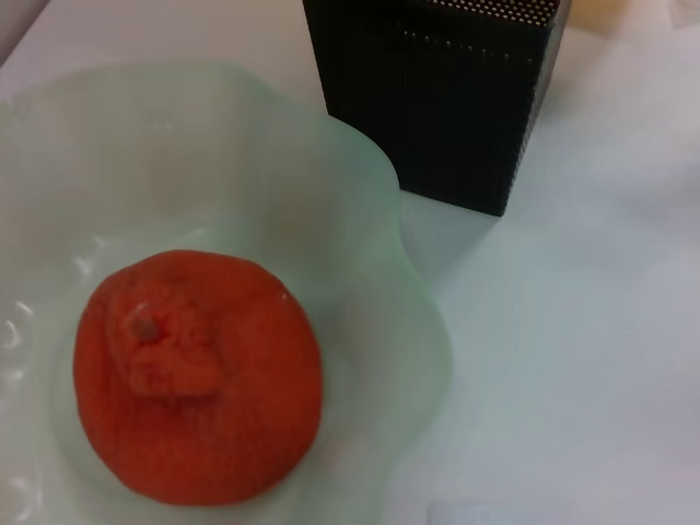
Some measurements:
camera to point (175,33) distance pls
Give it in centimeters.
It's 32 cm away.
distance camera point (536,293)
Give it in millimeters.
About 254 mm from the camera.
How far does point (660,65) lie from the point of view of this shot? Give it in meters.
Approximately 0.28 m.
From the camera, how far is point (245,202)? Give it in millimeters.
Roughly 264 mm.
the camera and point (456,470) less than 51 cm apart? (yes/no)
Yes.
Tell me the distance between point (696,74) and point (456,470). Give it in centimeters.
19 cm or so.
